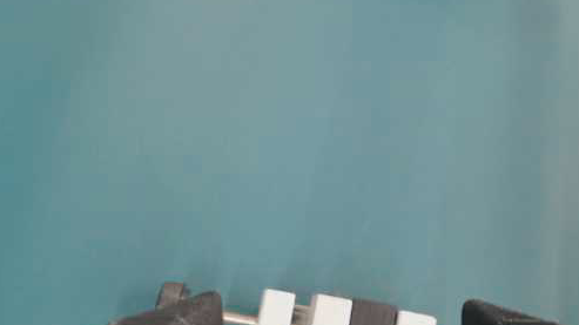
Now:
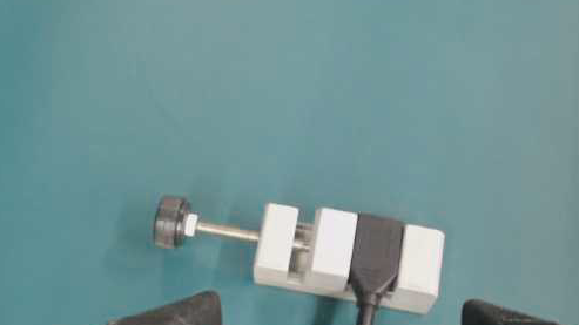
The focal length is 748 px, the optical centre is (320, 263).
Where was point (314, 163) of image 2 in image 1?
[310, 244]
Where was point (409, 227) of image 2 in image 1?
[402, 312]
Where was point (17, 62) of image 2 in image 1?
[23, 146]
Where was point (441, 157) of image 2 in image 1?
[433, 237]
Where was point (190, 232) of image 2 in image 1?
hidden
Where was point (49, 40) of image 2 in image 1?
[55, 124]
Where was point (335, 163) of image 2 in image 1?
[331, 244]
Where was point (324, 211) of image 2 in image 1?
[320, 297]
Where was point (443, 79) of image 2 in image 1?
[436, 159]
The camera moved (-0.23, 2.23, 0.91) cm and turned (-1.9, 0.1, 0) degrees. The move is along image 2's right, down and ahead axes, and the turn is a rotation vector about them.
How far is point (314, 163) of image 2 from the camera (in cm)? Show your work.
Same point in image 1: (310, 244)
Lens distortion: small
With the camera's turn undone = (310, 244) rotated by (1.9, -0.1, 0) degrees = (309, 219)
Shift in y = 219 − 163 = 56 px
Pixels from centre = 219 − 263 = -44 px
Depth = (focal length × move down − pixels from centre × move ahead) ÷ shift = (748 × 2.23 − (-44) × 0.91) ÷ 56 = (1668.04 − (-40.04)) ÷ 56 = 1708.08 ÷ 56 = 30.5 cm
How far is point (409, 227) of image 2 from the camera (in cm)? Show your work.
Same point in image 1: (402, 312)
Lens distortion: small
With the camera's turn undone = (402, 312) rotated by (1.9, -0.1, 0) degrees = (401, 287)
Shift in y = 287 − 227 = 60 px
Pixels from centre = 287 − 263 = 24 px
Depth = (focal length × move down − pixels from centre × move ahead) ÷ shift = (748 × 2.23 − 24 × 0.91) ÷ 60 = (1668.04 − 21.84) ÷ 60 = 1646.2 ÷ 60 = 27.4 cm
